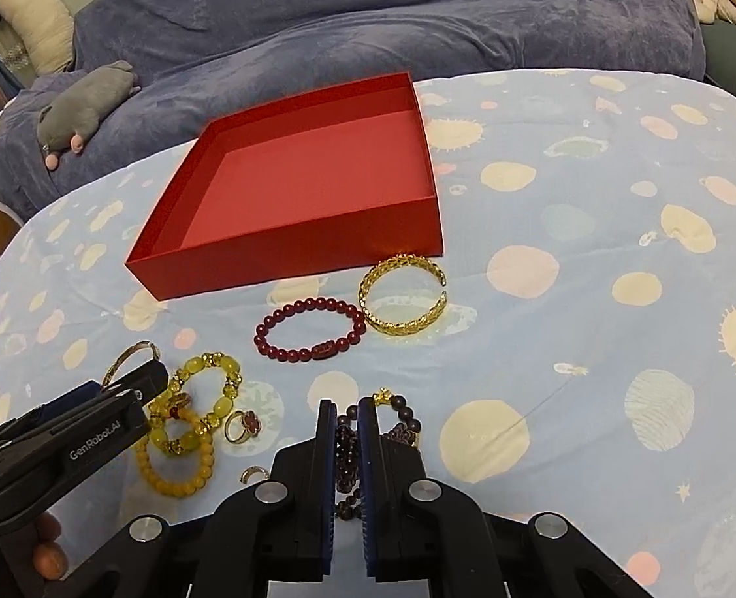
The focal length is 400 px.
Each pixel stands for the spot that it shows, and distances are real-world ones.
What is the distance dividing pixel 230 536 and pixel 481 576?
0.042 metres

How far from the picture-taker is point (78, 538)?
0.186 metres

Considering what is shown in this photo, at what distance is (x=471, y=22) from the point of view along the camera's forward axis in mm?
792

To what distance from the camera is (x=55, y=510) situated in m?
0.202

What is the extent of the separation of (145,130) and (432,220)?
988 mm

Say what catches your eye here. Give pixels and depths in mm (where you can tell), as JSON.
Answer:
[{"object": "empty red box", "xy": [294, 260], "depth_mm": 277}, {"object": "blue spotted cloth", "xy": [606, 279], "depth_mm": 228}, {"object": "red bead bracelet", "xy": [322, 349]}, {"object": "dark purple bead bracelet", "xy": [343, 461]}, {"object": "red-stone ring", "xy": [243, 424]}, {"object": "gold cuff", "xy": [385, 326], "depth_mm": 240}]

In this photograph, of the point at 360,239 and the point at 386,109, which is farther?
the point at 386,109

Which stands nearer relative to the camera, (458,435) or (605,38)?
(458,435)

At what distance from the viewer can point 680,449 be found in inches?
5.99

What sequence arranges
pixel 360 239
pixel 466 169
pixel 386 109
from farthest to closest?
pixel 386 109, pixel 466 169, pixel 360 239

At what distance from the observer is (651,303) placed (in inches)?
8.20

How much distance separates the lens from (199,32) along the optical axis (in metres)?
1.109

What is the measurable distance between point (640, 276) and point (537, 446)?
13.7cm

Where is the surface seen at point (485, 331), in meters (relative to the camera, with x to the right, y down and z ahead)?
(0.068, 0.018, 0.227)

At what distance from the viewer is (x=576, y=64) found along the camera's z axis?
75.1 centimetres

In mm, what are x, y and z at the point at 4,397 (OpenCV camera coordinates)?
(-383, 101, 290)

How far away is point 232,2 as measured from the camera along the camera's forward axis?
40.30 inches

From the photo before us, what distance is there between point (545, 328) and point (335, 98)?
13.21 inches
